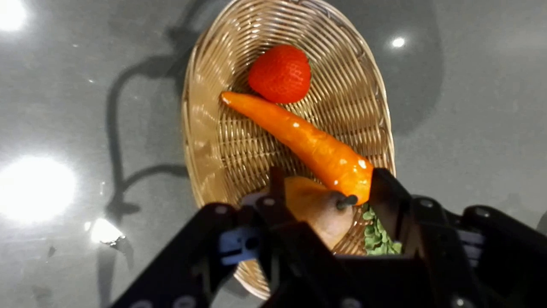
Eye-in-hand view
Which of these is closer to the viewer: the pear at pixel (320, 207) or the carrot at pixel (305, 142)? The pear.
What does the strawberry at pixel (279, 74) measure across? 4.6 cm.
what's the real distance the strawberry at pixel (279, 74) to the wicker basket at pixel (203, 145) 7.4 cm.
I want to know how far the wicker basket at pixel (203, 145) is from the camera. 21.7 cm.
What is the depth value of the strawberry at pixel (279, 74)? 22.6 cm.
